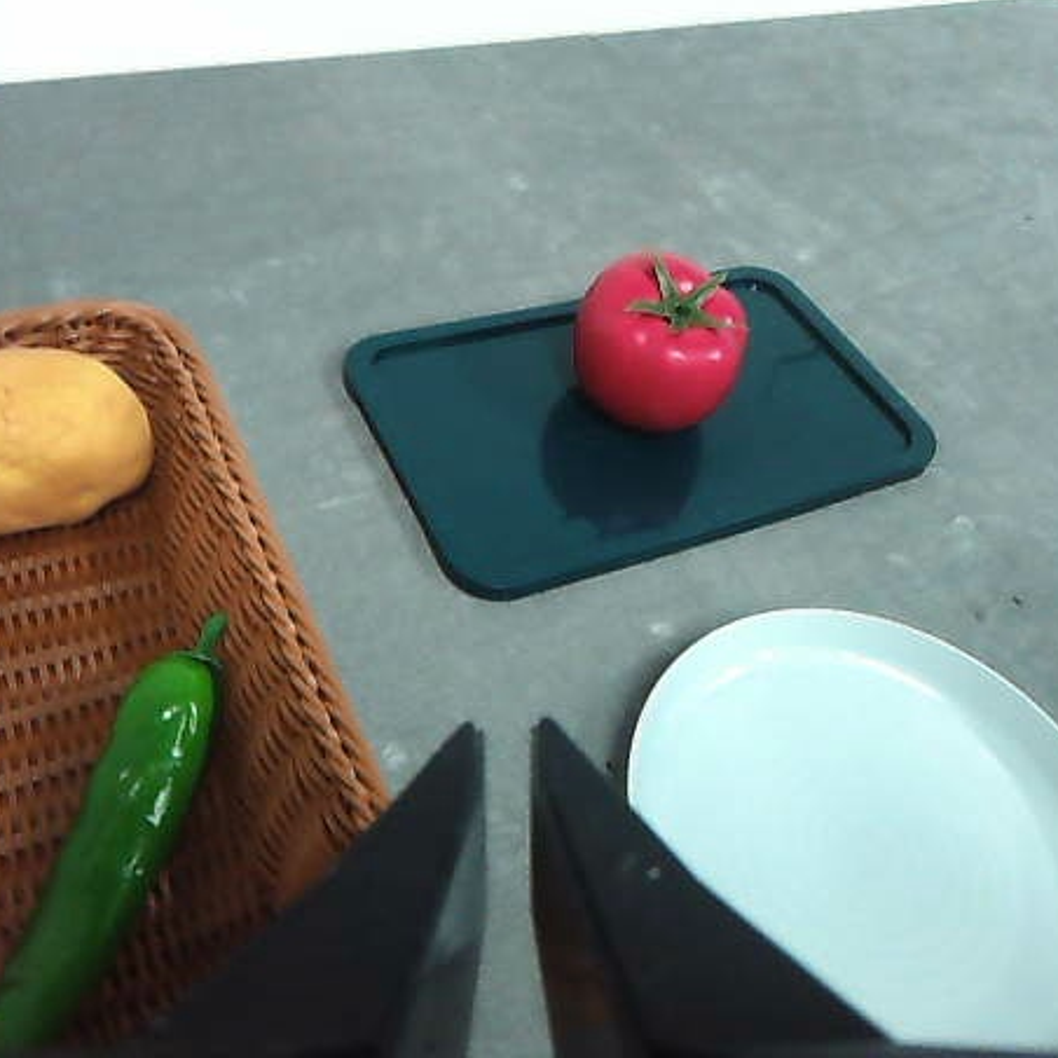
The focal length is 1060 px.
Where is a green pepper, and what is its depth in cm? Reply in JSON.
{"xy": [125, 834], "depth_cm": 31.2}
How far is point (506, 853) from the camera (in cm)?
36.8
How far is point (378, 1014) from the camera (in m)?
0.070
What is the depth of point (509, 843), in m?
0.370
